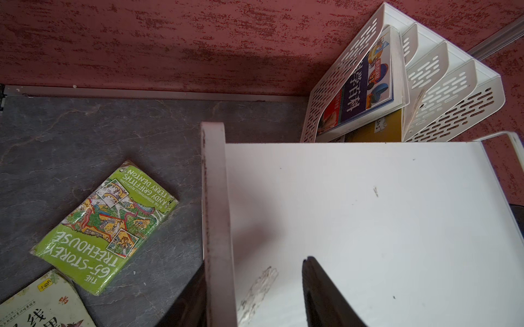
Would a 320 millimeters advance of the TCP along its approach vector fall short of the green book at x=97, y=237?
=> no
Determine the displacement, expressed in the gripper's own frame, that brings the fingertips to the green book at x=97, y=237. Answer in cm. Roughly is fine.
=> 30 centimeters to the left / 18 centimeters down / 18 centimeters forward
